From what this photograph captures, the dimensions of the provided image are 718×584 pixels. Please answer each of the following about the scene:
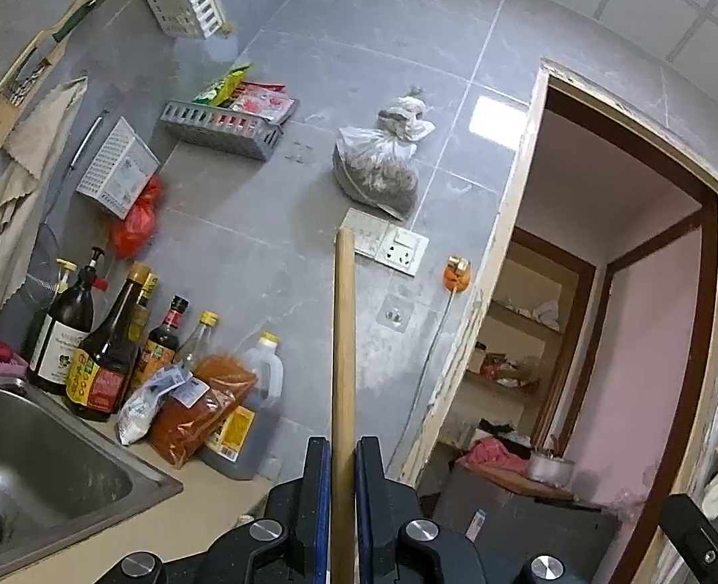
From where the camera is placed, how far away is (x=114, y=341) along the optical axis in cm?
57.0

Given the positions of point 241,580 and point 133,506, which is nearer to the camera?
point 241,580

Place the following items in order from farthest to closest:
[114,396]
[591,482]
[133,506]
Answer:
[591,482] > [114,396] > [133,506]

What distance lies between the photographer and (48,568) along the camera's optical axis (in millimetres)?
184

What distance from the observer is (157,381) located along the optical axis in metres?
0.589

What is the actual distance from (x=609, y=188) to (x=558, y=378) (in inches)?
40.05

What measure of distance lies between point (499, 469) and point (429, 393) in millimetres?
887

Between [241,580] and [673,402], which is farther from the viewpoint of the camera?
[673,402]

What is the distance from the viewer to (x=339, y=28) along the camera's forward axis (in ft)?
3.159

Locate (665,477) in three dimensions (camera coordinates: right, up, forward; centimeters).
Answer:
(81.5, -44.5, 77.1)

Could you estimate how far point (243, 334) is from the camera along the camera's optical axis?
76.1 centimetres

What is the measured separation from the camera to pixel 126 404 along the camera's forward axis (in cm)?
55.7

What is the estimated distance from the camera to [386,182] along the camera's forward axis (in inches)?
29.56

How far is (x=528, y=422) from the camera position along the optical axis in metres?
1.961

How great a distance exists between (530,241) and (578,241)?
1.029ft

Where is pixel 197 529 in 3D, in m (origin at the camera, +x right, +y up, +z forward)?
(-0.182, -0.264, 0.382)

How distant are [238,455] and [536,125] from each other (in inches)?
38.64

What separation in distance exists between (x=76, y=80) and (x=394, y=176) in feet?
1.969

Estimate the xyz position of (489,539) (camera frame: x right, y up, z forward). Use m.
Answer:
(0.390, -0.694, 0.983)

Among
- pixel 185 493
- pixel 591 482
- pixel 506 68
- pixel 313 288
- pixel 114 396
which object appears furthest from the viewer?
pixel 591 482

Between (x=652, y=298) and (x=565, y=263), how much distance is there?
0.686 metres

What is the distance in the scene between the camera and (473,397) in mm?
2032
